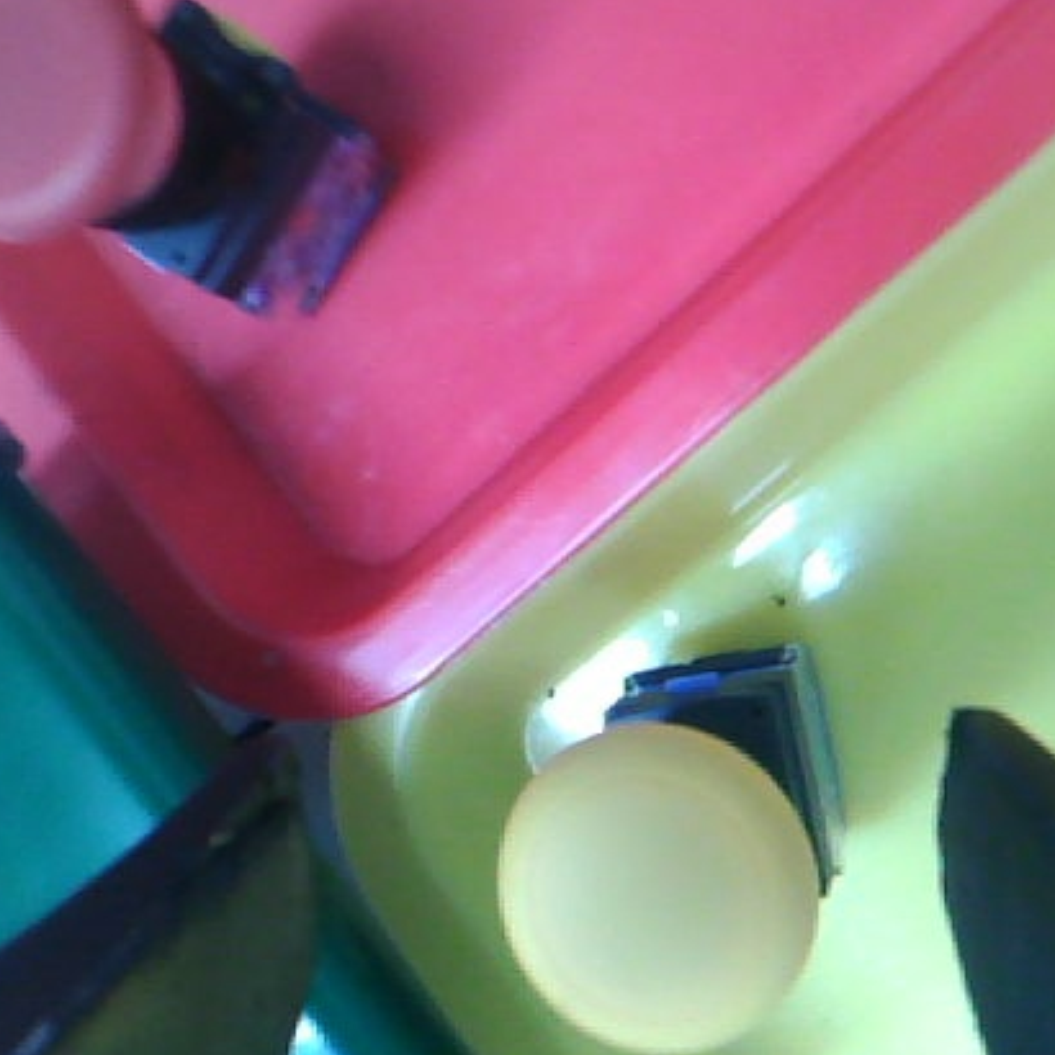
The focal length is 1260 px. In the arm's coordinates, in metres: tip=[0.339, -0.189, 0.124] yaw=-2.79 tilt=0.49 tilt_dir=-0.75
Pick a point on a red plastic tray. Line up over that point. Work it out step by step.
Red plastic tray: at (678, 119)
Where the gripper would land: (702, 771)
Offset right in the image ~ -0.014 m
Offset up in the image ~ 0.101 m
Image right, in the arm's axes = (cos(yaw), sin(yaw)) = (cos(-2.79), sin(-2.79)) = (-0.939, -0.344)
Image up, in the arm's axes = (-sin(yaw), cos(yaw)) = (0.344, -0.939)
Move = offset right * image right + offset up * image up = -0.014 * (-0.939, -0.344) + 0.101 * (0.344, -0.939) = (0.048, -0.090) m
Goal = tip + move = (0.339, -0.189) + (0.048, -0.090) = (0.387, -0.279) m
Distance to move = sqrt(0.048**2 + (-0.090)**2) = 0.102 m
Lined up already (within 0.02 m)? 0.102 >= 0.02, so no
